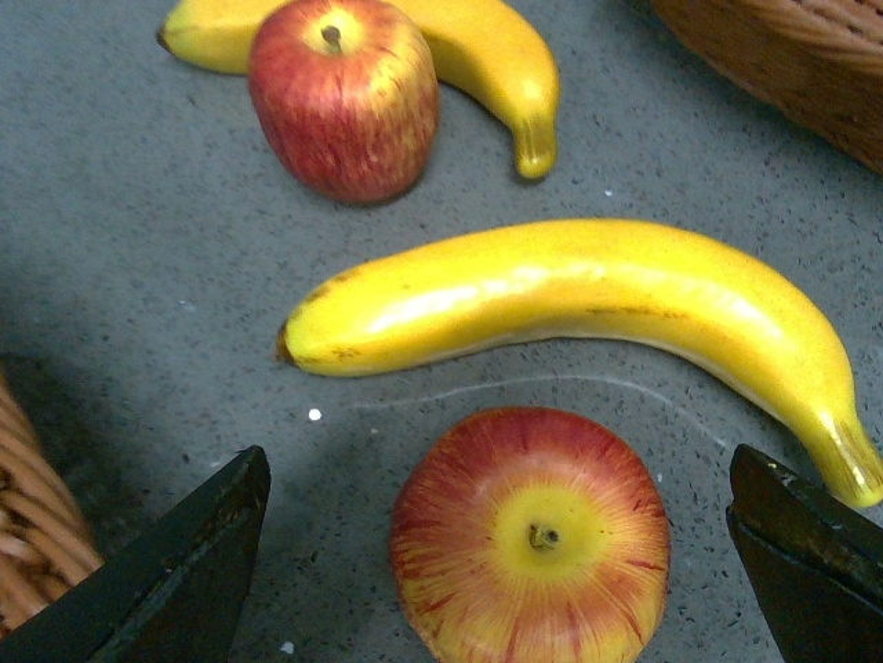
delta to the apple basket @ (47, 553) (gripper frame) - Left 9.0 centimeters; down 2.5 centimeters; back 0.2 centimeters.
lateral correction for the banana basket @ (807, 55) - Right.
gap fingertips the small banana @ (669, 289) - 10.5 centimeters.
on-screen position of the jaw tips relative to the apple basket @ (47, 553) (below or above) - Above.
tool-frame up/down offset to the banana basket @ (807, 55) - Up 6.0 centimeters.
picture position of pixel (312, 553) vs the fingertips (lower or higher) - Lower.
